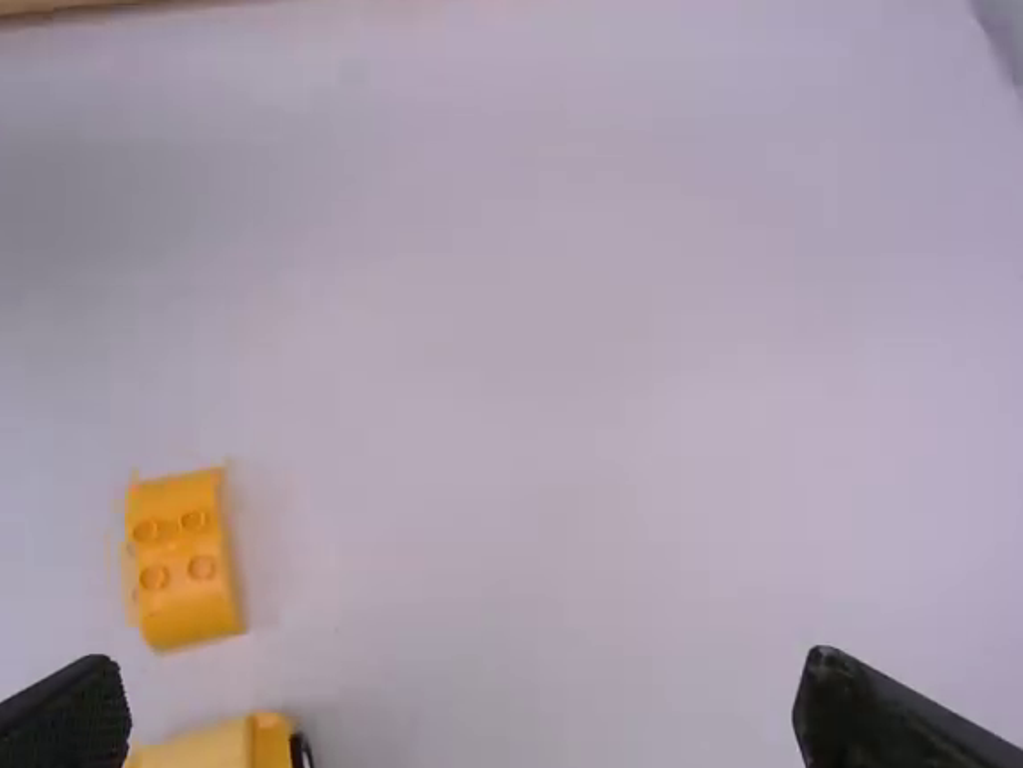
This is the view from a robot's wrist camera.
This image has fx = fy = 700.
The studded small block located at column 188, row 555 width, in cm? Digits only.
3.6
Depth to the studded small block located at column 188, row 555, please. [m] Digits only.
0.240
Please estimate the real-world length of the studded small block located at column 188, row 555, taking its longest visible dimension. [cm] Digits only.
6.1
